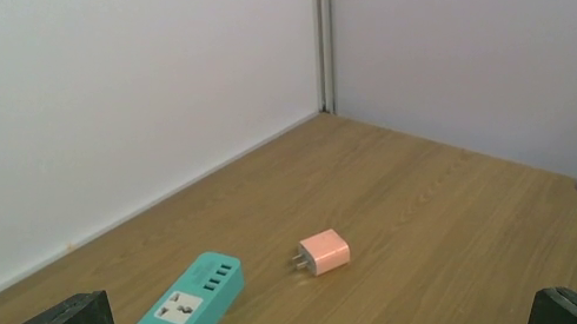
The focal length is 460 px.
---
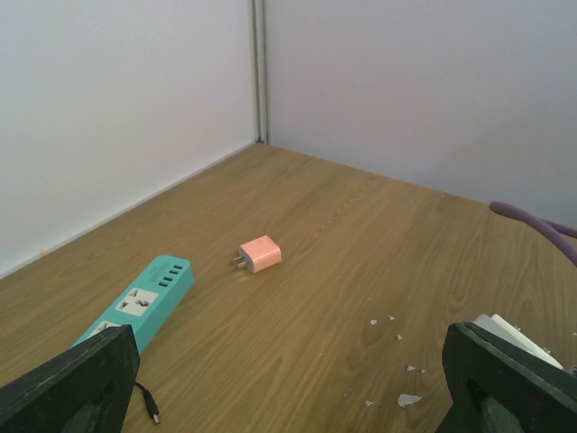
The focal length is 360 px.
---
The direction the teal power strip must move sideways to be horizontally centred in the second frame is right.
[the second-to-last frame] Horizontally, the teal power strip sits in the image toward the left.
